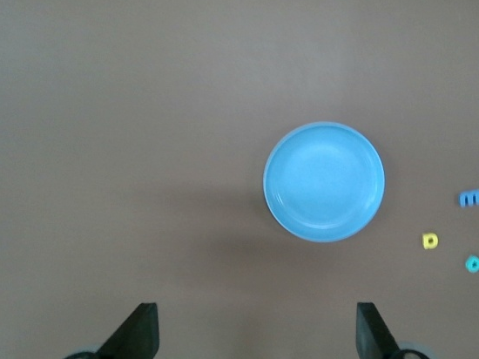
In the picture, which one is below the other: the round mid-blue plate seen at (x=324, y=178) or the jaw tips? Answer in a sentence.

The jaw tips appear below the round mid-blue plate seen at (x=324, y=178) in the picture.

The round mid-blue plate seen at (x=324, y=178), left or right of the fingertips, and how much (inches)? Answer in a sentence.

The sideways correction needed to align the end effector with the round mid-blue plate is 3.3 in to the right.

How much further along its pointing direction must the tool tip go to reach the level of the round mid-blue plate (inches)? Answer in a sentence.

The forward distance from the fingertips along the gripper's axis to the round mid-blue plate is 16.1 in.

